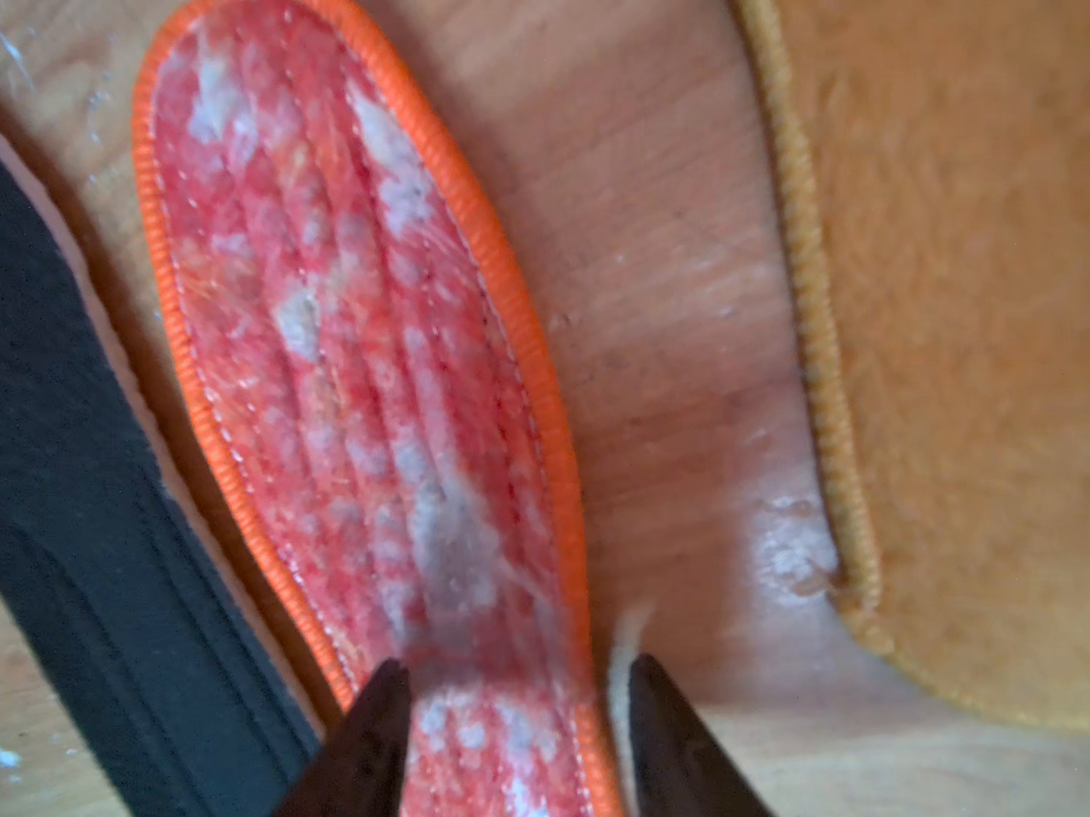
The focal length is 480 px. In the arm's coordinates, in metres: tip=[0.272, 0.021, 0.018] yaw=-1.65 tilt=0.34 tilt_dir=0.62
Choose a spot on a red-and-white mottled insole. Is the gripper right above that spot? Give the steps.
Red-and-white mottled insole: at (354, 360)
Where the gripper would land: (519, 683)
Error right in the picture ≈ -0.029 m
Error up in the picture ≈ 0.060 m
Picture right, in the arm's axes = (cos(yaw), sin(yaw)) = (cos(-1.65), sin(-1.65)) = (-0.079, -0.997)
Picture up, in the arm's axes = (-sin(yaw), cos(yaw)) = (0.997, -0.079)
Move = error right * picture right + error up * picture up = -0.029 * (-0.079, -0.997) + 0.060 * (0.997, -0.079) = (0.062, 0.024) m
New position = tip + move = (0.272, 0.021) + (0.062, 0.024) = (0.334, 0.045) m
Length of the move = sqrt(0.062^2 + 0.024^2) = 0.066 m
Lined up (within 0.02 m)? 0.066 >= 0.02, so no
